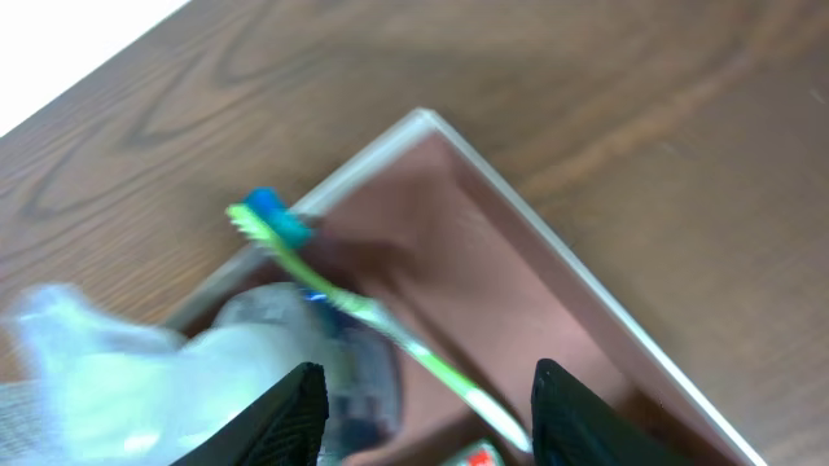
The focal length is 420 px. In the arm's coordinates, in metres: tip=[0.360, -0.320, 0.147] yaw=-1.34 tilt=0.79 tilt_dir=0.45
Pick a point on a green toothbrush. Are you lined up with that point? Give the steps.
Green toothbrush: at (263, 233)
Where the gripper would land, going straight down: (473, 376)
Error right in the picture ≈ -0.080 m
Error up in the picture ≈ 0.058 m
Picture right, in the arm's axes = (cos(yaw), sin(yaw)) = (cos(-1.34), sin(-1.34)) = (0.229, -0.973)
Picture up, in the arm's axes = (-sin(yaw), cos(yaw)) = (0.973, 0.229)
Move = error right × picture right + error up × picture up = -0.080 × (0.229, -0.973) + 0.058 × (0.973, 0.229) = (0.038, 0.091) m
Target = tip + move = (0.360, -0.320) + (0.038, 0.091) = (0.398, -0.229) m
Distance to move = √(0.038² + 0.091²) = 0.099 m
Lined up (within 0.02 m)? 0.099 ≥ 0.02, so no
